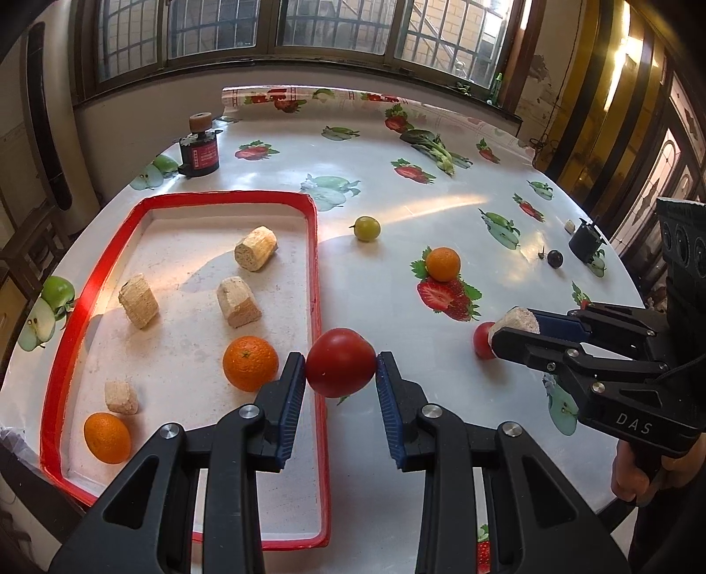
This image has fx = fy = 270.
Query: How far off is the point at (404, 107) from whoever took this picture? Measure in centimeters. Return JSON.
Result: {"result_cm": 54}
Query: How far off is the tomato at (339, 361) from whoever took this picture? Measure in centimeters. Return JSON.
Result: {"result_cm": 11}
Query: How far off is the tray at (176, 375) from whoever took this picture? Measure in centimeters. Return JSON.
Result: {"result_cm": 16}
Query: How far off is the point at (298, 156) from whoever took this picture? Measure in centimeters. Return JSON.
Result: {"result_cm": 40}
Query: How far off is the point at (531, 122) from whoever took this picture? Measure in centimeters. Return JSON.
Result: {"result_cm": 102}
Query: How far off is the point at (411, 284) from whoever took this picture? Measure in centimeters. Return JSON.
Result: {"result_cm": 25}
